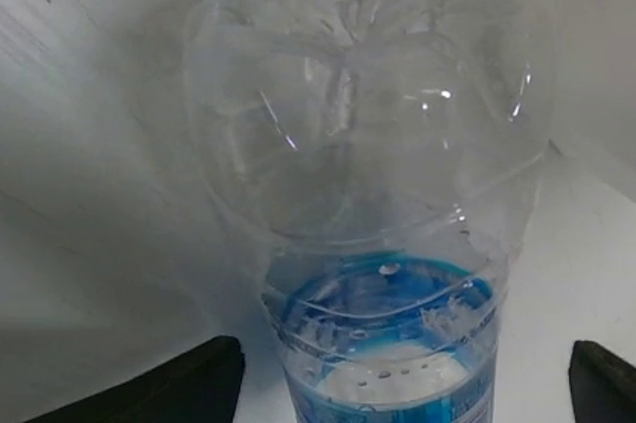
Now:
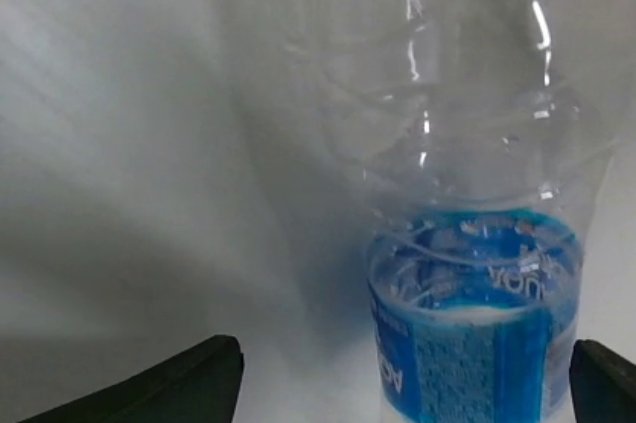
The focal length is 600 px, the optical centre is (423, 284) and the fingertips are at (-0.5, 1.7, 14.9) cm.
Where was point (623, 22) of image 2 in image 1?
[597, 70]
